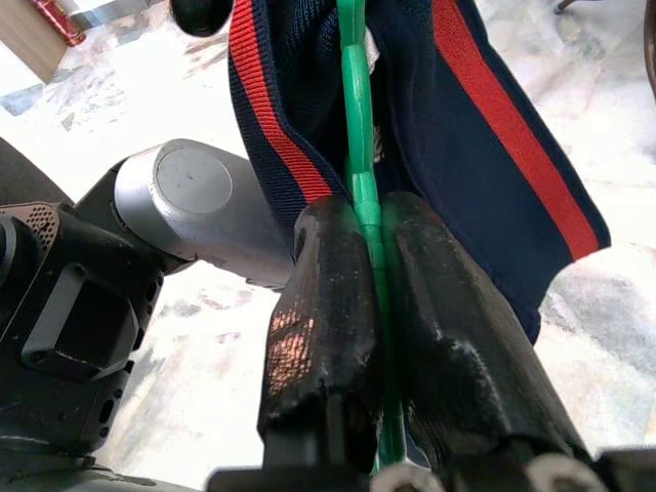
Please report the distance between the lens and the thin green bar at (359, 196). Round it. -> Somewhere near 9 centimeters.
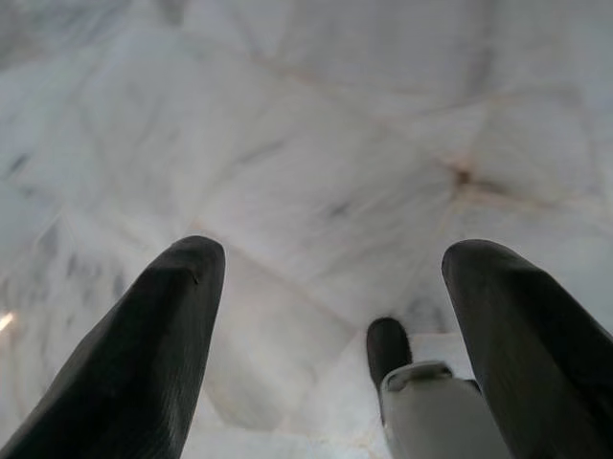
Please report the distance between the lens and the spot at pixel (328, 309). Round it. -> Somewhere near 65 centimeters.
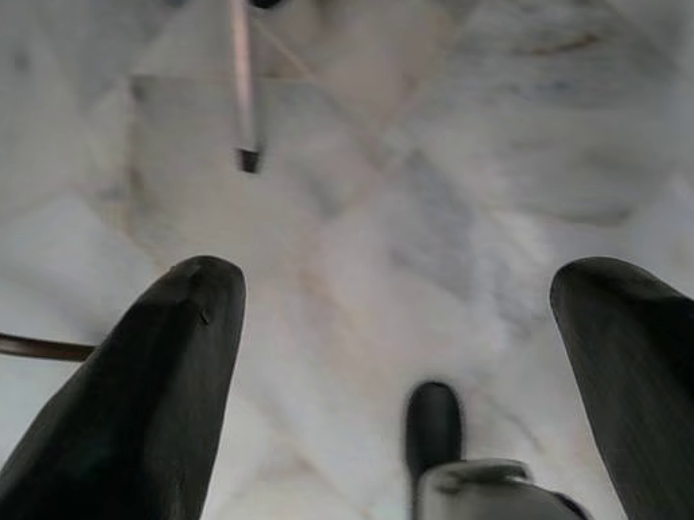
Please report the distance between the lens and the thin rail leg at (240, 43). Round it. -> Somewhere near 55 centimeters.
